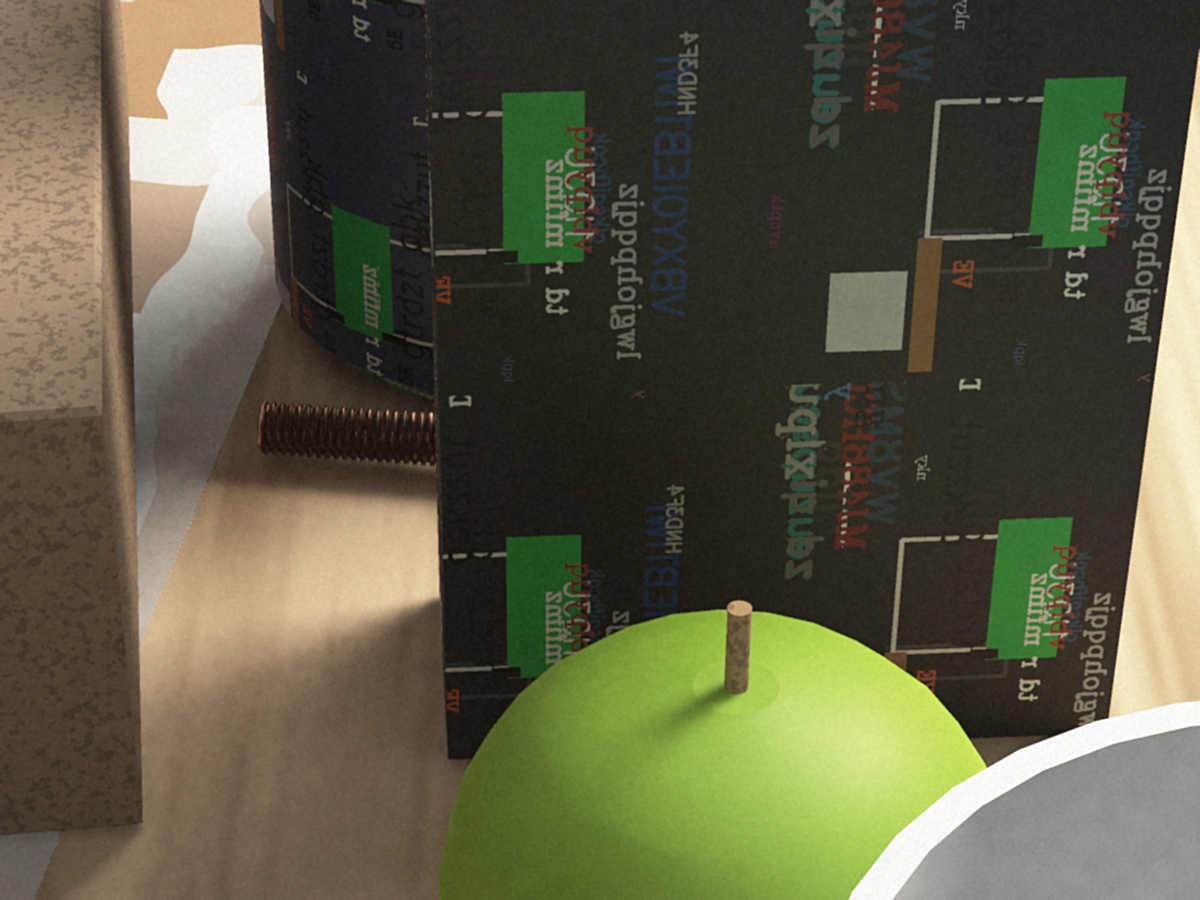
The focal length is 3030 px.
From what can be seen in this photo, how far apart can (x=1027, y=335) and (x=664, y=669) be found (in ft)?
0.234

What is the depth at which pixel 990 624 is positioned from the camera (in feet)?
1.253

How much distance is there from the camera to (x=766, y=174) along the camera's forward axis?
0.343 metres

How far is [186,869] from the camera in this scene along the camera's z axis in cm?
37.1

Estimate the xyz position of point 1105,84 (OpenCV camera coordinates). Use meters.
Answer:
(0.057, -0.041, 0.339)

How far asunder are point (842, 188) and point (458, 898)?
9.2 cm

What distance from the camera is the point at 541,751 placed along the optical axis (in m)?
0.311

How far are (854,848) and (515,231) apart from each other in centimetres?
8.5

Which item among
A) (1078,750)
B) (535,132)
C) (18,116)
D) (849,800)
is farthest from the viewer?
(18,116)

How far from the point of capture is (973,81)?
0.338m

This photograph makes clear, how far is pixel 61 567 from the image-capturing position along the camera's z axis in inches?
13.91

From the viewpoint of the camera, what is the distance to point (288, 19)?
0.431 meters

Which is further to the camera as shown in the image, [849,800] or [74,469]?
[74,469]

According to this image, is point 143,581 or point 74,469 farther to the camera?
point 143,581

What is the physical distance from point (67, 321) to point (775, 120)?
87 mm

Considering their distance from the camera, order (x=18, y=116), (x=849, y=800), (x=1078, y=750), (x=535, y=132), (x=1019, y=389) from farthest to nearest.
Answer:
(x=18, y=116), (x=1019, y=389), (x=535, y=132), (x=849, y=800), (x=1078, y=750)

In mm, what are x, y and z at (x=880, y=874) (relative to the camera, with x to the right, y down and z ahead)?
(22, 34, 240)

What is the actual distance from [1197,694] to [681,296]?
0.100 metres

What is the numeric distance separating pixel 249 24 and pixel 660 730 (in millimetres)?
283

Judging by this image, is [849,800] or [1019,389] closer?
[849,800]

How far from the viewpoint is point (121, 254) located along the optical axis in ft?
1.449

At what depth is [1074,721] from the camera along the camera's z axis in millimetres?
392

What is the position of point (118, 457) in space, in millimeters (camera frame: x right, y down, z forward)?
(-60, 1, 380)
